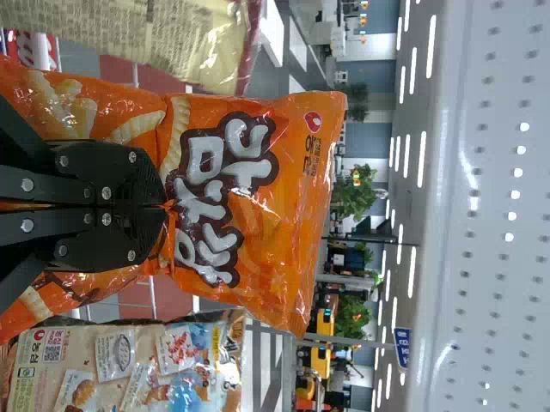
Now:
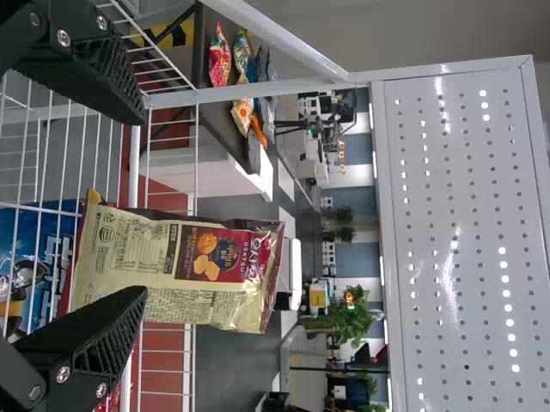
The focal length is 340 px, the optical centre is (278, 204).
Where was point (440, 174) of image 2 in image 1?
out of view
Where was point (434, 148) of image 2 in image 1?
out of view
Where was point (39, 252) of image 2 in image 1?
out of view
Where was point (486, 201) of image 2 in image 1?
out of view
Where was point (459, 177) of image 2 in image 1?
out of view
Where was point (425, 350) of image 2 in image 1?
[496, 104]
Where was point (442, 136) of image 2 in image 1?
out of view
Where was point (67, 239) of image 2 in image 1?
out of view
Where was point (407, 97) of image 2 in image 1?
out of view
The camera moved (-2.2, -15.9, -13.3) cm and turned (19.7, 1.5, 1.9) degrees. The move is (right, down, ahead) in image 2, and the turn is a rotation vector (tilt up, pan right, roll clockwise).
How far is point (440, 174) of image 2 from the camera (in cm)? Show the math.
Match in image 1: out of view, so can't triangulate
Estimated depth ~ 40.6 cm
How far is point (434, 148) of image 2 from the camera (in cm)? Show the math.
Match in image 1: out of view, so can't triangulate
Estimated depth ~ 41.2 cm
